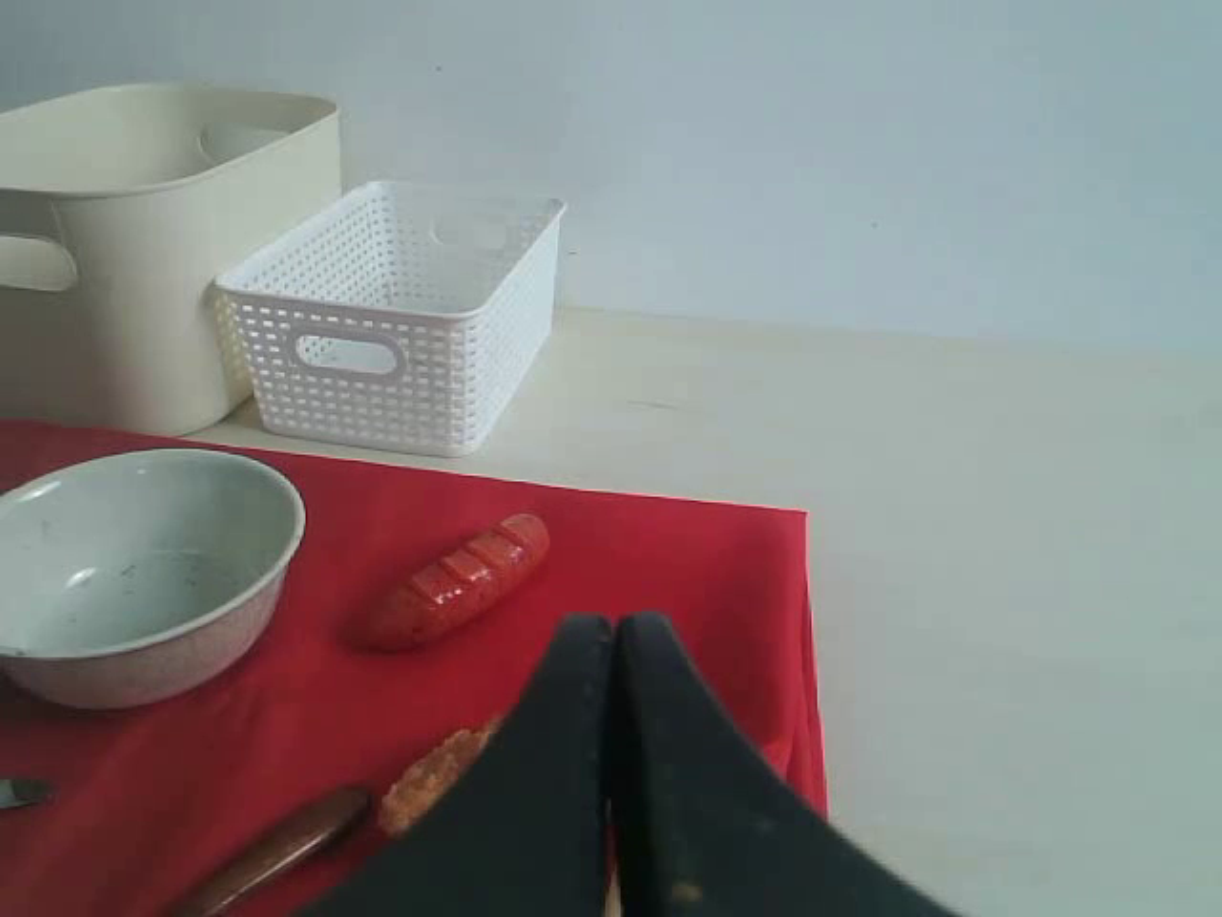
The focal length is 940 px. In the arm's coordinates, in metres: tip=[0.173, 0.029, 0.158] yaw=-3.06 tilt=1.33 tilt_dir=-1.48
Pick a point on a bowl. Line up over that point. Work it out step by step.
Bowl: pixel (134, 570)
Going straight down, the gripper lands: below the picture
Offset right in the picture ≈ -0.200 m
Offset up in the picture ≈ 0.220 m
Picture right, in the arm's axes = (cos(yaw), sin(yaw)) = (cos(-3.06), sin(-3.06)) = (-0.997, -0.082)
Picture up, in the arm's axes = (-sin(yaw), cos(yaw)) = (0.082, -0.997)
Move = offset right × picture right + offset up × picture up = -0.200 × (-0.997, -0.082) + 0.220 × (0.082, -0.997) = (0.217, -0.203) m
Target = tip + move = (0.173, 0.029) + (0.217, -0.203) = (0.390, -0.174) m
Length of the move = √(0.217² + (-0.203)²) = 0.297 m
Lined up already (within 0.02 m)? 0.297 ≥ 0.02, so no
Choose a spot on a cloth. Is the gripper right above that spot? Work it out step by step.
Cloth: pixel (650, 554)
Going straight down, the gripper lands: below the picture
Offset right in the picture ≈ 0.023 m
Offset up in the picture ≈ 0.241 m
Picture right, in the arm's axes = (cos(yaw), sin(yaw)) = (cos(-3.06), sin(-3.06)) = (-0.997, -0.082)
Picture up, in the arm's axes = (-sin(yaw), cos(yaw)) = (0.082, -0.997)
Move = offset right × picture right + offset up × picture up = 0.023 × (-0.997, -0.082) + 0.241 × (0.082, -0.997) = (-0.003, -0.242) m
Target = tip + move = (0.173, 0.029) + (-0.003, -0.242) = (0.170, -0.213) m
Length of the move = √((-0.003)² + (-0.242)²) = 0.242 m
Lined up (within 0.02 m)? 0.242 ≥ 0.02, so no
